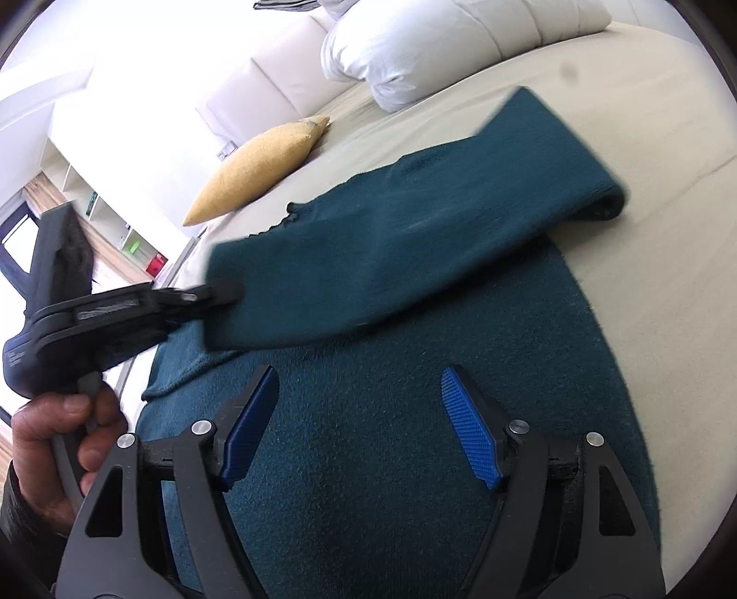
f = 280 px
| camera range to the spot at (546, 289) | 0.108 meters |
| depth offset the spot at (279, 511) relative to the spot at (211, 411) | -0.089 meters |
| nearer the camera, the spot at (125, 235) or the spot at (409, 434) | the spot at (409, 434) |
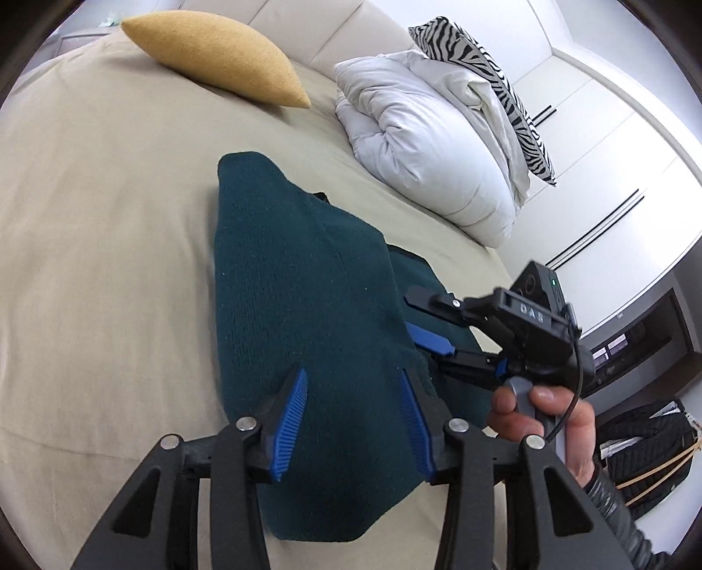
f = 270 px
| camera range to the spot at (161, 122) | 0.196 meters |
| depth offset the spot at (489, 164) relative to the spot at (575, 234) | -0.742 meters |
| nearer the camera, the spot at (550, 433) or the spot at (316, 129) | the spot at (550, 433) |
